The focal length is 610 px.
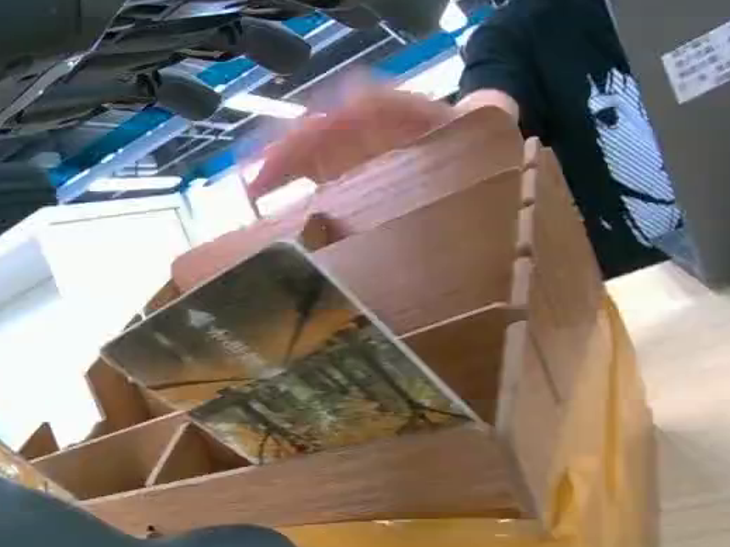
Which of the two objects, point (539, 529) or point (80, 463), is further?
point (80, 463)

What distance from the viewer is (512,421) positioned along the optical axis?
11.0 cm

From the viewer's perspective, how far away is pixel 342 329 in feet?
0.34

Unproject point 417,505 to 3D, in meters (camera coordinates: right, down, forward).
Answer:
(0.010, 0.046, 0.122)

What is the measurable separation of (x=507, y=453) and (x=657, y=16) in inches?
11.17

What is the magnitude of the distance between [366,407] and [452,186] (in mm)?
156

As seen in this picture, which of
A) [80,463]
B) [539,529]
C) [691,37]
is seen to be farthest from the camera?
[691,37]

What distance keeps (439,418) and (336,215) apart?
0.573 feet

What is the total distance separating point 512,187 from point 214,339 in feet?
0.41

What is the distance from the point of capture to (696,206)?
0.36 meters

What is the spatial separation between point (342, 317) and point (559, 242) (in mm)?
107

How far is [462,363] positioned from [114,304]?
1.681ft

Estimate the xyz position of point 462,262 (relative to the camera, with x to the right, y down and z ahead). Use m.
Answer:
(0.033, -0.004, 0.214)

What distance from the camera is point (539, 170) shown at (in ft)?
0.64

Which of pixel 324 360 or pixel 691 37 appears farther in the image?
pixel 691 37

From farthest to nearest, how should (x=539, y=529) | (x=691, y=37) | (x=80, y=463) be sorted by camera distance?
(x=691, y=37)
(x=80, y=463)
(x=539, y=529)

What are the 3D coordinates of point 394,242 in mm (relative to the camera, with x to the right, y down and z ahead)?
(10, -11, 221)

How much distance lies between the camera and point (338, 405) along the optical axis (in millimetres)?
120

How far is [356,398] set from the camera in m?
0.12

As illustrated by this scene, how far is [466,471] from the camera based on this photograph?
114 millimetres

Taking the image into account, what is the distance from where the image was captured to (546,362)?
0.453 ft

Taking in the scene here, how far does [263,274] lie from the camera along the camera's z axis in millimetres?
98
